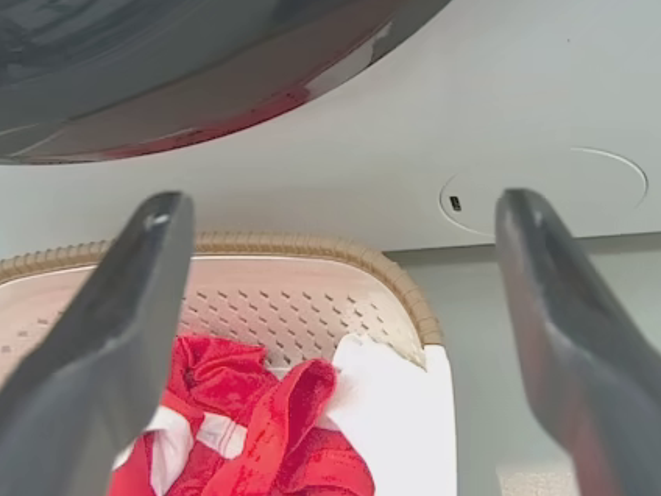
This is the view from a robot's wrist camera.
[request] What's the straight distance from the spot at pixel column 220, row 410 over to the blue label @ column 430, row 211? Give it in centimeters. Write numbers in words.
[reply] No blue label in this image
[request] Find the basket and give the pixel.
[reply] column 248, row 259
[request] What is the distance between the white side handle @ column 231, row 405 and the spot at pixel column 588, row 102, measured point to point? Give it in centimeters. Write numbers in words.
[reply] Not found
